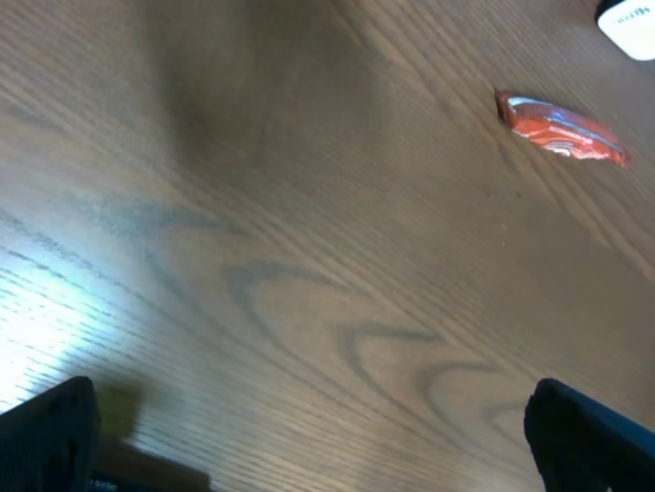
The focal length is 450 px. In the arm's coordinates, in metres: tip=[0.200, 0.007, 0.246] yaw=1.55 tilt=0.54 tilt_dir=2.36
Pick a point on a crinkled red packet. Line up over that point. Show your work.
Crinkled red packet: at (552, 126)
Spot straight below the gripper: (174, 263)
Error right in the image ≈ 0.343 m
Error up in the image ≈ 0.124 m
Image right, in the arm's axes = (cos(yaw), sin(yaw)) = (cos(1.55), sin(1.55)) = (0.021, 1.000)
Image up, in the arm's axes = (-sin(yaw), cos(yaw)) = (-1.000, 0.021)
Move = error right · image right + error up · image up = 0.343 · (0.021, 1.000) + 0.124 · (-1.000, 0.021) = (-0.117, 0.346) m
New position = tip + move = (0.200, 0.007) + (-0.117, 0.346) = (0.083, 0.353) m
Length of the move = √((-0.117)² + 0.346²) = 0.365 m
Lined up before the move (within 0.02 m)? 0.365 ≥ 0.02, so no
